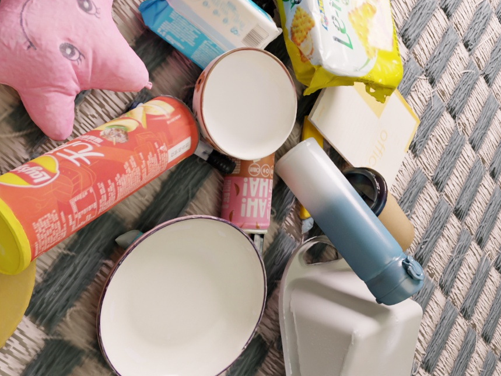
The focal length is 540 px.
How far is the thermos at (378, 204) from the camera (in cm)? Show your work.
Edges: (348, 167), (410, 246)
Real size across the view ≈ 13.8 cm
Size in pixels = √((410 - 348)² + (246 - 167)²) = 100 px
Depth = focal length · real size / size in pixels = 540 · 13.8 / 100 = 74.5 cm
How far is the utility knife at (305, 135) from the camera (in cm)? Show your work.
Edges: (307, 116), (304, 233)
Real size across the view ≈ 15.7 cm
Size in pixels = √((307 - 304)² + (233 - 116)²) = 117 px
Depth = focal length · real size / size in pixels = 540 · 15.7 / 117 = 72.5 cm
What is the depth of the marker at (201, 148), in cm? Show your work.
Edges: (131, 103), (233, 170)
Real size across the view ≈ 13.2 cm
Size in pixels = √((233 - 131)² + (170 - 103)²) = 122 px
Depth = focal length · real size / size in pixels = 540 · 13.2 / 122 = 58.4 cm
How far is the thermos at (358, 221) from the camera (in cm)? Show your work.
Edges: (293, 148), (409, 297)
Real size across the view ≈ 22.8 cm
Size in pixels = √((409 - 293)² + (297 - 148)²) = 189 px
Depth = focal length · real size / size in pixels = 540 · 22.8 / 189 = 65.1 cm
